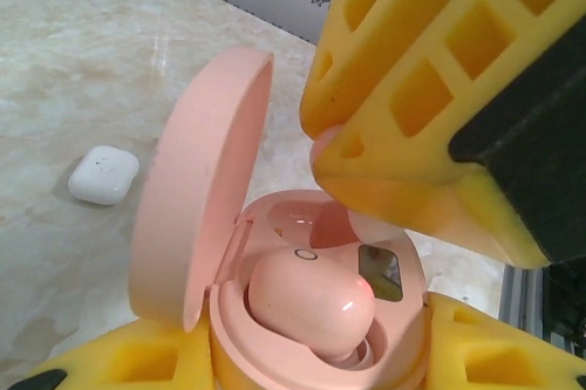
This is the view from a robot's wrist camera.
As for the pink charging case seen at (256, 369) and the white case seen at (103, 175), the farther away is the white case.
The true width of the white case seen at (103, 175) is 4.6 centimeters.
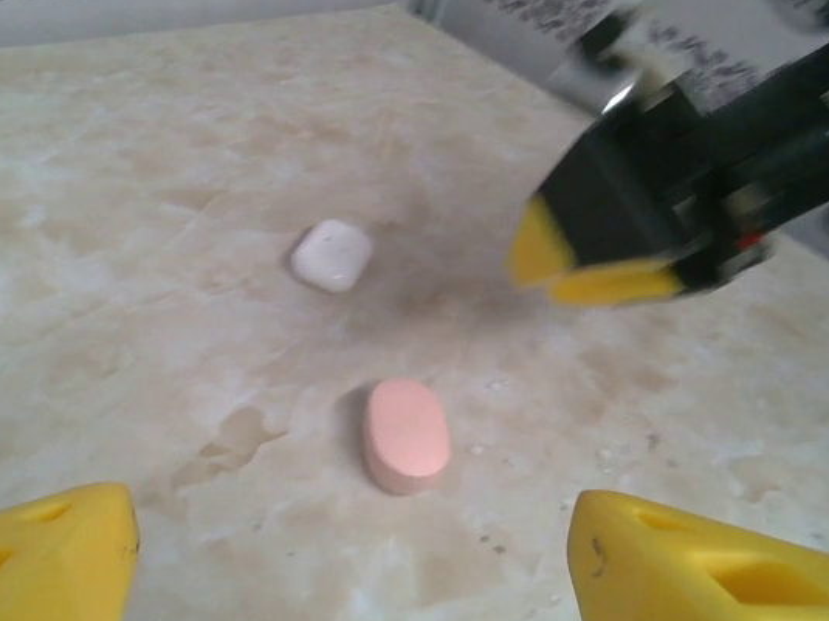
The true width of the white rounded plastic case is 4.8 centimeters.
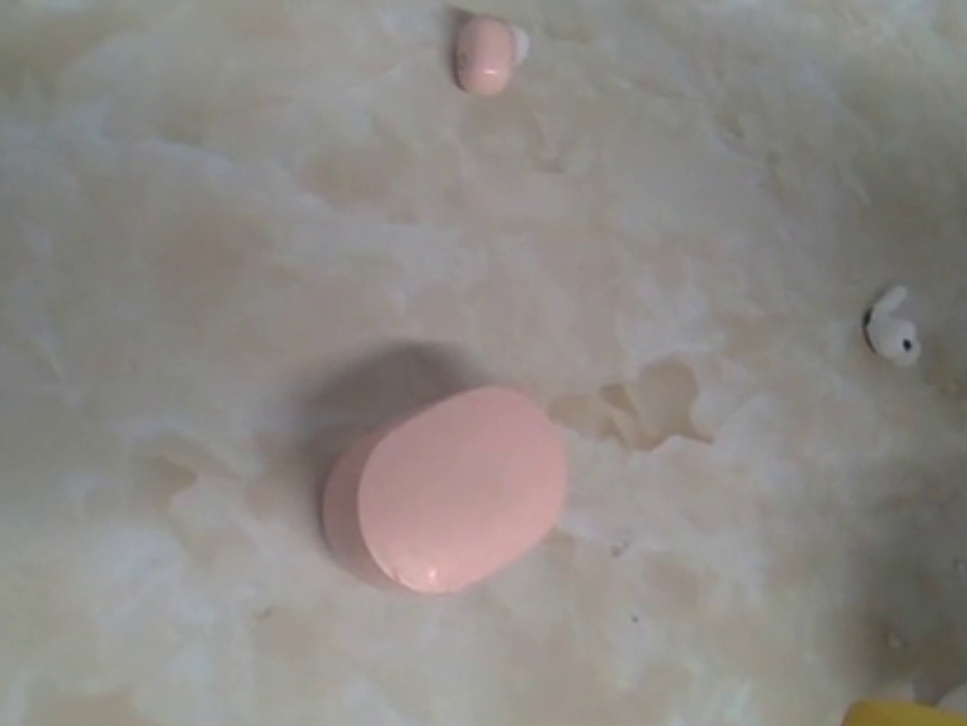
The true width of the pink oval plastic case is 3.9 centimeters.
